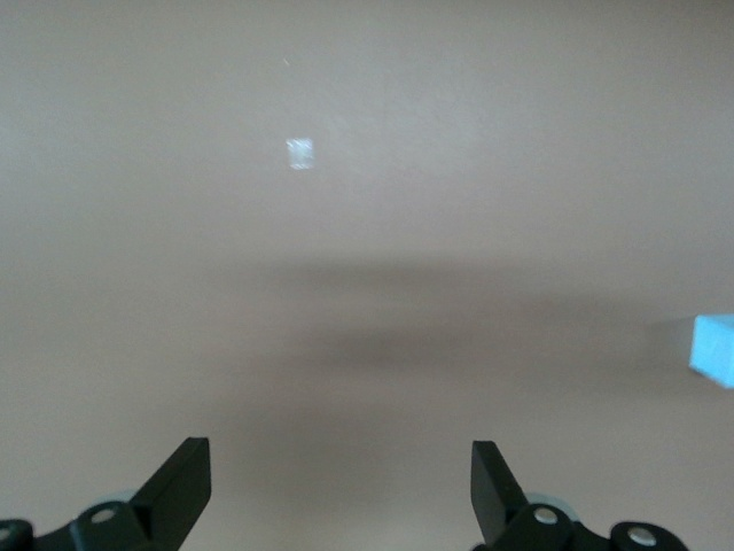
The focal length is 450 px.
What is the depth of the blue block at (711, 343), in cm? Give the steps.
Actual size: about 7.1 cm
Edge pixels: (711, 316), (711, 378)
Apparent size = 378 - 316 = 62 px
Depth = focal length * actual size / apparent size = 450 * 7.1 / 62 = 51.5 cm
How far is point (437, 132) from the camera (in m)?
0.468
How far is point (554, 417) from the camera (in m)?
0.539
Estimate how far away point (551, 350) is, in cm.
52.0
